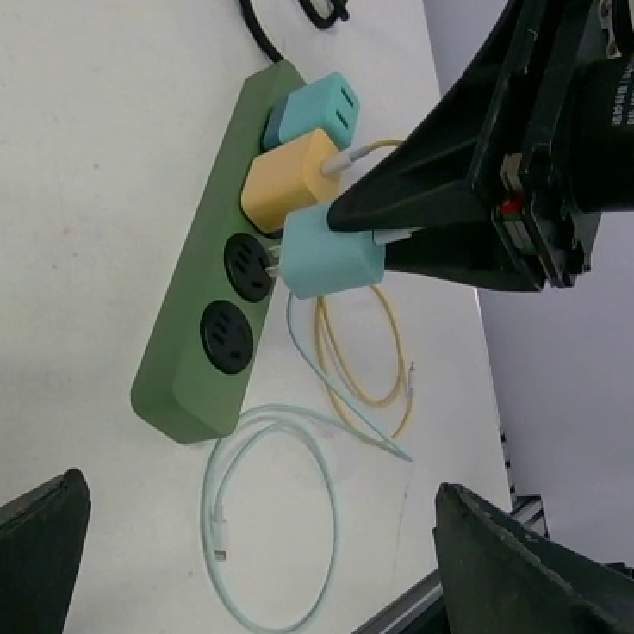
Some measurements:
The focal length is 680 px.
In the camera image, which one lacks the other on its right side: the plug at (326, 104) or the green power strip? the plug
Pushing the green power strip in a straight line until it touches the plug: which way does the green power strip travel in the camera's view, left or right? right
